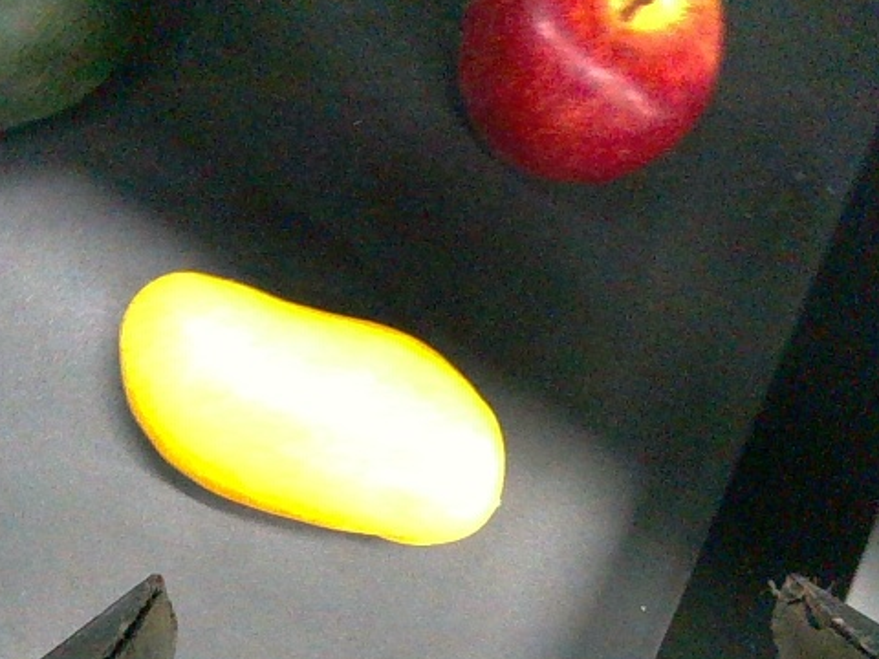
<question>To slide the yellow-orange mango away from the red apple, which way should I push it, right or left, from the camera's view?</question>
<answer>left</answer>
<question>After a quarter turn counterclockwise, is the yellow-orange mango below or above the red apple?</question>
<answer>below</answer>
